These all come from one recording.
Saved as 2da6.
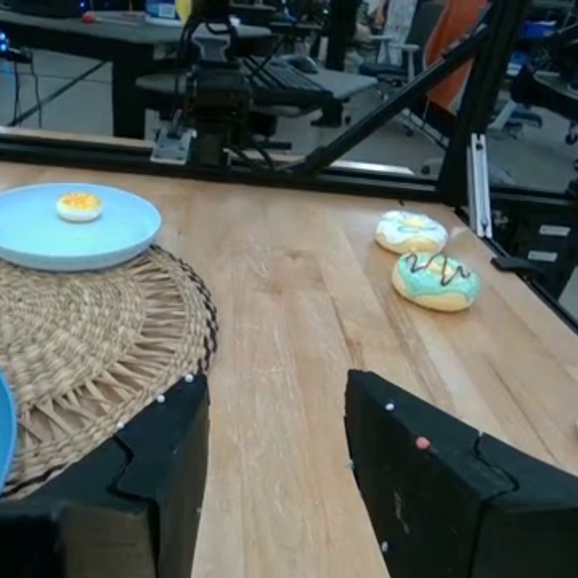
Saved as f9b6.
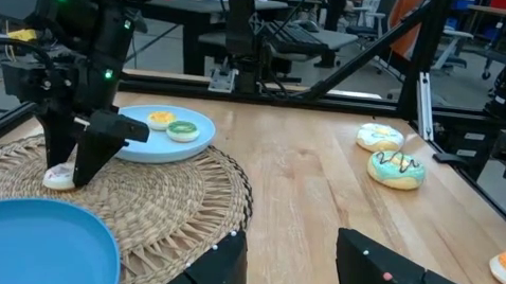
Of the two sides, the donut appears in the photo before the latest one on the right.
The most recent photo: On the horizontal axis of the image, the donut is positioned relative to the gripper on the left.
